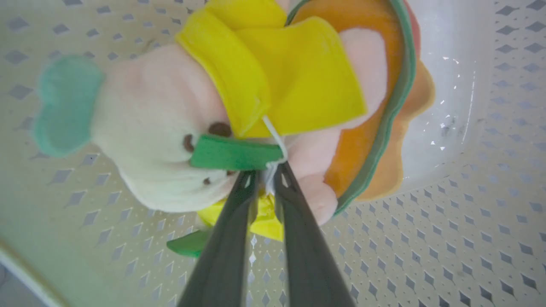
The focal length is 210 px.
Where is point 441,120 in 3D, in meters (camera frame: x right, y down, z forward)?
(0.154, -0.026, 0.183)

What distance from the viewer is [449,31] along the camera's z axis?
0.15 metres

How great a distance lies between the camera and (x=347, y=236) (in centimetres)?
18.6

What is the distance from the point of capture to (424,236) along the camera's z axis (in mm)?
163

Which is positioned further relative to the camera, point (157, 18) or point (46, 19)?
point (157, 18)

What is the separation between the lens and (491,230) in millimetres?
140

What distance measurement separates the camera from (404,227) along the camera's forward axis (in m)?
0.17

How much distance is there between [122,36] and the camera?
4.72 inches

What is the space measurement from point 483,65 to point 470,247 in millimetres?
133

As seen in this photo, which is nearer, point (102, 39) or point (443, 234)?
point (102, 39)

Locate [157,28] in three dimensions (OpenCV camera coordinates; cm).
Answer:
(-7.5, -8.0, 13.7)

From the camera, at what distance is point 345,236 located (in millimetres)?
187

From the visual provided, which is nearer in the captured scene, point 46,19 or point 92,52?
point 46,19

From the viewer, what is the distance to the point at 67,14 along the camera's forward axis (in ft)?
0.29

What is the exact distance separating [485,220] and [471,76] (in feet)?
0.36

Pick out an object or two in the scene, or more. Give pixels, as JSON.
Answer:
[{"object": "green tag", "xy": [232, 155]}, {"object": "plush toy", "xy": [289, 80]}]

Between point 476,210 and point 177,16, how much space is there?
0.26 metres
